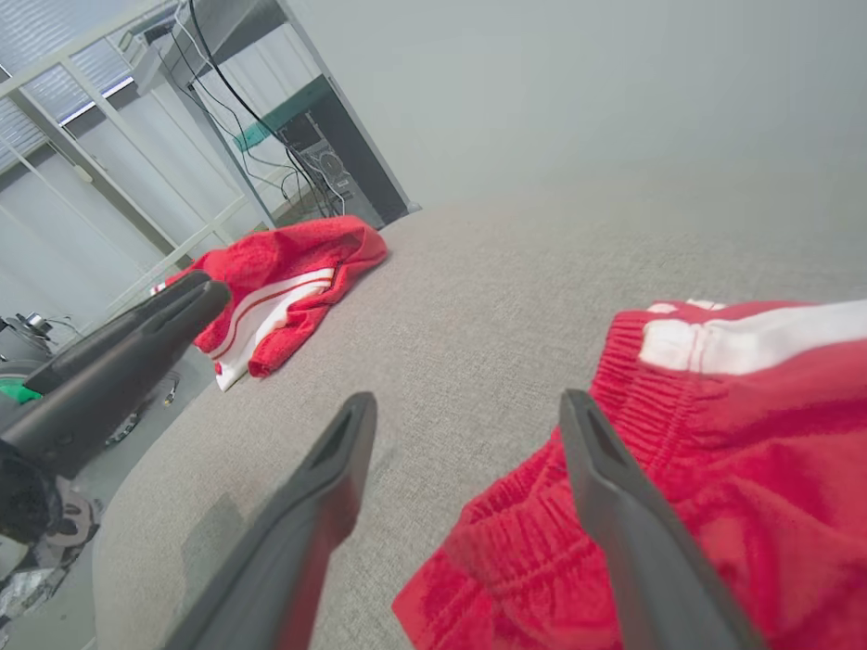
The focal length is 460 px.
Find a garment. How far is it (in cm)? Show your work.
Pixel: (290, 269)
Edge pixels: (263, 231), (308, 336)
Size in the image = √((308 - 263)² + (336 - 231)²) = 114 px
Physical size ≈ 10.3 cm
Depth = focal length · physical size / size in the image = 460 · 10.3 / 114 = 41.6 cm
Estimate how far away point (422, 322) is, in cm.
30.3
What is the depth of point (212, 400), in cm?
41.7
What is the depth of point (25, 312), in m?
1.983
